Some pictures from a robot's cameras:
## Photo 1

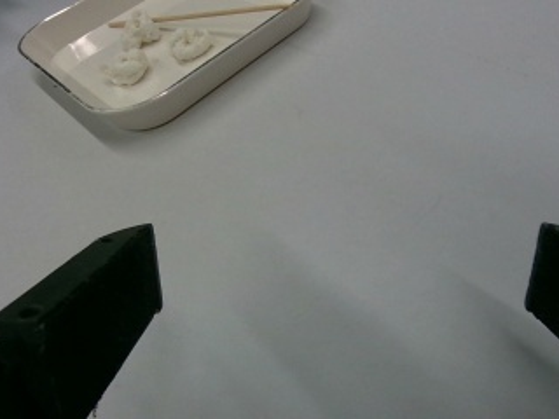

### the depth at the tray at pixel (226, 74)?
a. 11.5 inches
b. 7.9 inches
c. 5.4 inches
b

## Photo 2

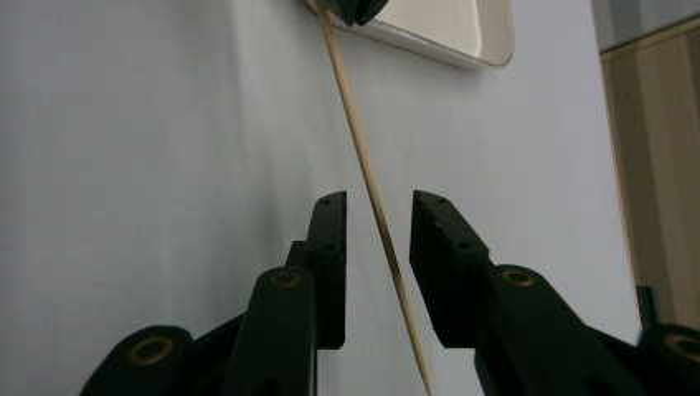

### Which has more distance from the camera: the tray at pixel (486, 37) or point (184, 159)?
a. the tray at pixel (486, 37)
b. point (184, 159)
a

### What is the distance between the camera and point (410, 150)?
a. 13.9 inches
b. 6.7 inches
b

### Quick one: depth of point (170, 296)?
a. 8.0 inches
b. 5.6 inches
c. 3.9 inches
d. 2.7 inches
c

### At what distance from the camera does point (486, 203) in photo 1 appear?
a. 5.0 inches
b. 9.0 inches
a

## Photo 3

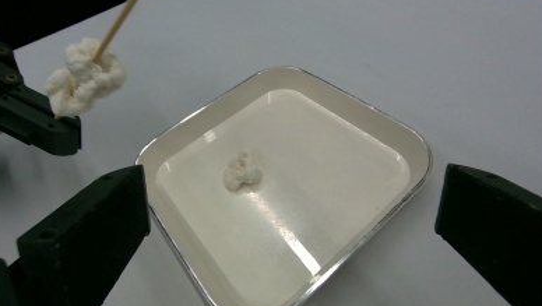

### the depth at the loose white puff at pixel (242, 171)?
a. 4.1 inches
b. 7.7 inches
b

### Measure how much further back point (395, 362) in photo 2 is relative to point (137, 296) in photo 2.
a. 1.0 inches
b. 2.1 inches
b

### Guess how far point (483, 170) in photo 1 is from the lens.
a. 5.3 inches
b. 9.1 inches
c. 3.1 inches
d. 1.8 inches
a

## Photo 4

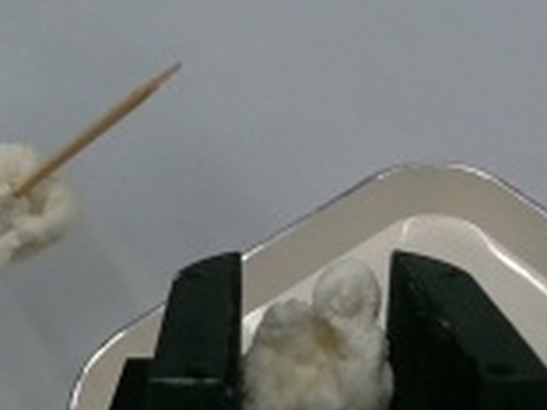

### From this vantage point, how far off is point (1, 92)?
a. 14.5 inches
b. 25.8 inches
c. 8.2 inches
a

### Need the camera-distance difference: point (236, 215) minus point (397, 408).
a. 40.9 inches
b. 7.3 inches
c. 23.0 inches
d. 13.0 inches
b

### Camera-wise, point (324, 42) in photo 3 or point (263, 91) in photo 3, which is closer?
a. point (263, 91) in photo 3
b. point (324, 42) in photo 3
a

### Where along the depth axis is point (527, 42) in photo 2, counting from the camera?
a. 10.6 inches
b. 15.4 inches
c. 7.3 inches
a

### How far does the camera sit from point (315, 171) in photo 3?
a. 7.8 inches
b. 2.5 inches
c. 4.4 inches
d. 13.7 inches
a

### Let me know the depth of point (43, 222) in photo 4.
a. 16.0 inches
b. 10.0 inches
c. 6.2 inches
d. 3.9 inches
c

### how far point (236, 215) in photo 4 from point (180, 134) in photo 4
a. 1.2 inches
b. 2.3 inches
b

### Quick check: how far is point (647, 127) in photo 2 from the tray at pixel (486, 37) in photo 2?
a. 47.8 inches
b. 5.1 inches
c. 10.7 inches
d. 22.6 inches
a

